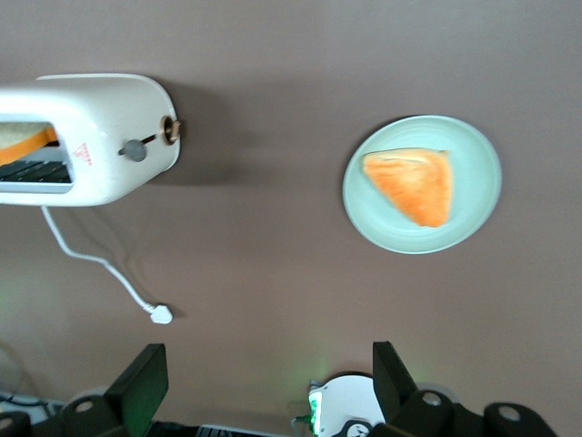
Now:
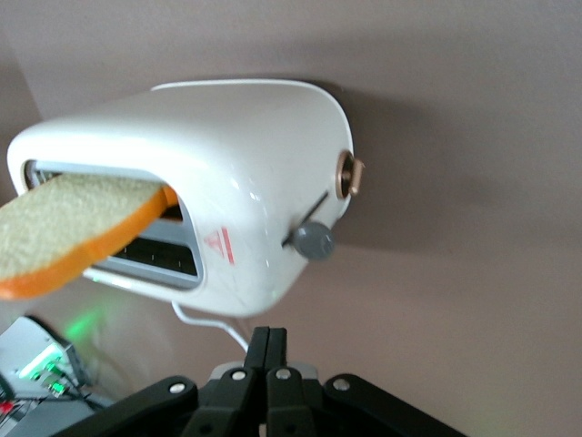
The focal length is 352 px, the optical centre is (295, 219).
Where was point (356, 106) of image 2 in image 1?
[175, 91]
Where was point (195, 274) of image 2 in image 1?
[70, 182]
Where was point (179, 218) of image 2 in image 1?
[57, 145]
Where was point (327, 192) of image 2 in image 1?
[154, 136]
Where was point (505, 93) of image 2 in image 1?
[249, 82]
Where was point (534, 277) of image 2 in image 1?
[290, 189]
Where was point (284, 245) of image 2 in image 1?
[120, 154]
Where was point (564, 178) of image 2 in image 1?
[287, 127]
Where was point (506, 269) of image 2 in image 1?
[275, 186]
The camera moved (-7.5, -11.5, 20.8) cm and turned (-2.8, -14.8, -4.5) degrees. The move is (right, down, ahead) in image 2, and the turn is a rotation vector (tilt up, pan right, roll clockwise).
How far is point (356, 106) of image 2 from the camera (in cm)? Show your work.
Same point in image 1: (175, 91)
Lens distortion: small
With the camera's turn undone = (175, 91) rotated by (2.8, 14.8, 4.5) degrees = (279, 73)
Shift in x = 279 - 356 = -77 px
Pixels from centre = 279 - 295 = -16 px
Depth = (focal length · move right - pixels from centre · move ahead) / shift = (352 · (-7.5) - (-16) · 20.8) / (-77) = (-2640 - (-332.8)) / (-77) = -2307.2 / (-77) = 30.0 cm
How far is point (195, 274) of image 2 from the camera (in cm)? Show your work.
Same point in image 1: (70, 182)
Lens distortion: small
With the camera's turn undone = (70, 182) rotated by (2.8, 14.8, 4.5) degrees = (185, 157)
Shift in y = 157 - 274 = -117 px
Pixels from centre = 157 - 219 = -62 px
Depth = (focal length · move down - pixels from centre · move ahead) / shift = (352 · (-11.5) - (-62) · 20.8) / (-117) = (-4048 - (-1289.6)) / (-117) = -2758.4 / (-117) = 23.6 cm
